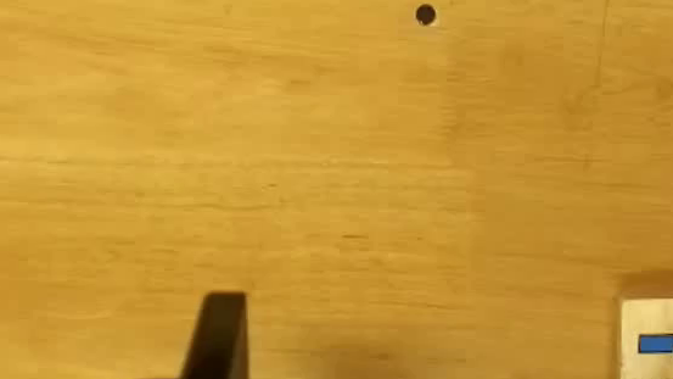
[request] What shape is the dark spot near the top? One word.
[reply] Round
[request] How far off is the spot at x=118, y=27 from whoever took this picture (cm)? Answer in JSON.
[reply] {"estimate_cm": 43.7}
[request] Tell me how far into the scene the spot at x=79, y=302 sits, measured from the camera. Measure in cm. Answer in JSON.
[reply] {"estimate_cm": 47.2}
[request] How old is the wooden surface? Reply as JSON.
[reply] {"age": null, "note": "can't tell from the photo"}
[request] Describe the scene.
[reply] A yellowish-brown wooden surface fills most of the view, with a small dark round spot near the top. A dark, blurry object pokes in at the bottom, left of center. At the lower right edge, part of a pale object with a blue rectangular mark is visible.
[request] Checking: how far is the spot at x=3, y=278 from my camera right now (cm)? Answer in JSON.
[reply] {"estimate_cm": 47.4}
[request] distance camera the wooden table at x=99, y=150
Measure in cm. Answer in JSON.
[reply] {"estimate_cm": 45.2}
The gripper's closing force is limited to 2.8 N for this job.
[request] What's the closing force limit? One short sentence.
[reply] The closing force limit is 2.8 N.
